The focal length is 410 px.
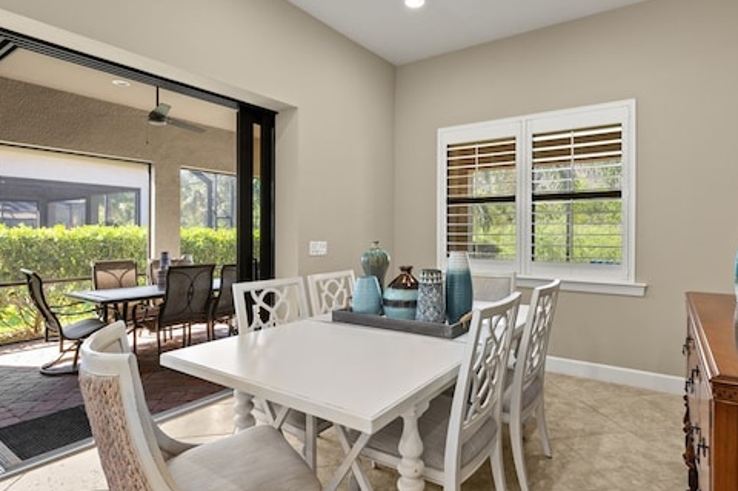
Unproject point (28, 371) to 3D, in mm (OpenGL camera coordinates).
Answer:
(-2961, -1096, -3859)

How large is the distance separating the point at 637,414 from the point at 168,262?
4.79 metres

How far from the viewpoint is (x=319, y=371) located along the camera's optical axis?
1456mm

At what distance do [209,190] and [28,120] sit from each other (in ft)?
6.63

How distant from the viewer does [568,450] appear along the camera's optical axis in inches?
90.1

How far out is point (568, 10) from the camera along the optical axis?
3092 millimetres

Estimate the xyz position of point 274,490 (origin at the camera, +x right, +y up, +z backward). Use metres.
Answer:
(-0.27, -0.72, -1.26)

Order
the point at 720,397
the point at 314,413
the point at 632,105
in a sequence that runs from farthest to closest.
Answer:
the point at 632,105
the point at 314,413
the point at 720,397

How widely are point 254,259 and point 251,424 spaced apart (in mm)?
1690

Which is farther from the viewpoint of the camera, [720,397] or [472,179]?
[472,179]

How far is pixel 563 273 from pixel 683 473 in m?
1.65

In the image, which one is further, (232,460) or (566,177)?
(566,177)

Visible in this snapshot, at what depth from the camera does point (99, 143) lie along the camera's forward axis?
542cm

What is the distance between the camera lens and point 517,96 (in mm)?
3550

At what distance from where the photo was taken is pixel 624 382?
3.13 m

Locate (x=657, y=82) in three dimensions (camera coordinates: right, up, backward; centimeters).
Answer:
(219, 124, -291)

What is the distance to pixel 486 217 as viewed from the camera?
378 centimetres

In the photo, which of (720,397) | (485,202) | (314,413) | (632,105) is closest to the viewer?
(720,397)

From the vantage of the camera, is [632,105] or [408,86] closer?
[632,105]

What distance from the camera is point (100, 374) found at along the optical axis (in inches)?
38.9

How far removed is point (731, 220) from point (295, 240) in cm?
319

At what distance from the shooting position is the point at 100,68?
245 cm

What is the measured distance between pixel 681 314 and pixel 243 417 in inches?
121
